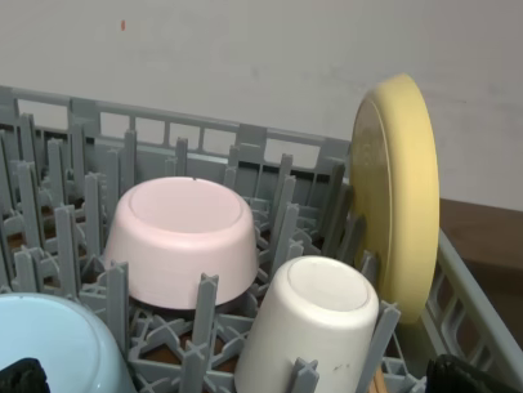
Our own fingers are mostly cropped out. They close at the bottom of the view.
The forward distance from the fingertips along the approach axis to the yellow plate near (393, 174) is 172 millimetres.
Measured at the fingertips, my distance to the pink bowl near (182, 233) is 201 millimetres.
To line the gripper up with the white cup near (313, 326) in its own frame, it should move 43 millimetres right and 64 millimetres down.
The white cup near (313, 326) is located 126 millimetres from the end effector's fingertips.
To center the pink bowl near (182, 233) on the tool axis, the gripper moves 33 millimetres left and 56 millimetres down.
